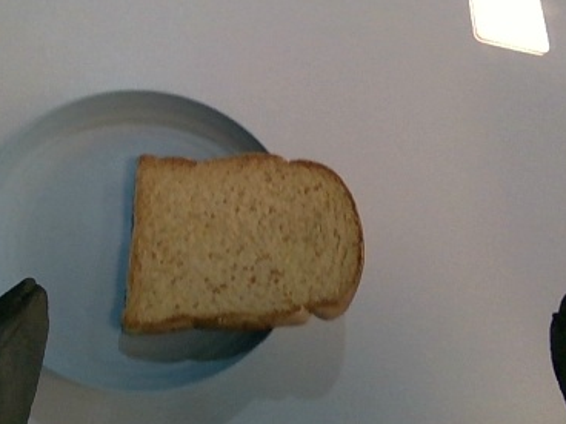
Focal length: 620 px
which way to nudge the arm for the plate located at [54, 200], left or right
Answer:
Left
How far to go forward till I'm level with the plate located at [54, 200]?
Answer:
25.5 cm
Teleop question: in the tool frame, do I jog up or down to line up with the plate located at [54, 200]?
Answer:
Down
